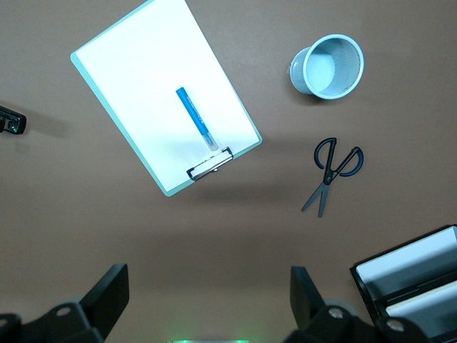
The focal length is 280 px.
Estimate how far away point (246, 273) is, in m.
0.60
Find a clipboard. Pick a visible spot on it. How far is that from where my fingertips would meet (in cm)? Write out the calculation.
Where the fingertips would meet: pixel (211, 273), depth: about 16.4 cm
Clipboard: pixel (154, 53), depth: about 48.3 cm
Forward = object depth - fingertip depth = 48.3 - 16.4 = 31.9 cm
Right of the fingertips: about -12.2 cm
Down from the fingertips: about -27.0 cm
Total distance = sqrt(forward^2 + right^2 + down^2) = sqrt(31.9^2 + (-12.2)^2 + (-27.0)^2) = 43.5 cm
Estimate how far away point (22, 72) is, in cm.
49.0
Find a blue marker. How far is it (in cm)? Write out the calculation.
Pixel: (181, 92)
Opposite edges: (179, 88), (215, 150)
Size in pixels = sqrt((215 - 179)^2 + (150 - 88)^2) = 72 px
True size: about 12.9 cm
Depth = focal length * true size / size in pixels = 280 * 12.9 / 72 = 50.2 cm
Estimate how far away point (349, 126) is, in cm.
52.1
